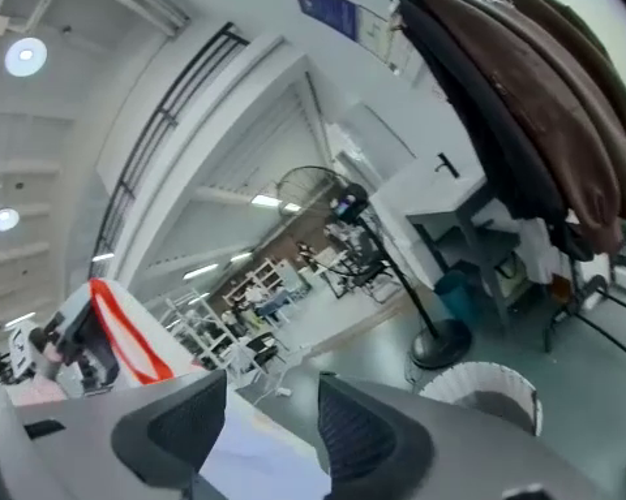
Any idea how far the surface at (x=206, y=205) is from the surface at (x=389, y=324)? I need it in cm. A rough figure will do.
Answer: 319
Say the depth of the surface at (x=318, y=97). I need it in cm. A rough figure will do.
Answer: 222
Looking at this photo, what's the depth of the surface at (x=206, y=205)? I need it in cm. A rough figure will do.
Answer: 304
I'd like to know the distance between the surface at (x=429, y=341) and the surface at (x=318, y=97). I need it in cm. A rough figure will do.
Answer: 277
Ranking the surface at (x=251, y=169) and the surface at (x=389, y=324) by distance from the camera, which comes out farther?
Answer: surface at (x=251, y=169)
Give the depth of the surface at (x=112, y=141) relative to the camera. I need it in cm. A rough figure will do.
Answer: 214
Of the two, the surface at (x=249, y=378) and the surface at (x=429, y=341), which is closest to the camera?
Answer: surface at (x=429, y=341)
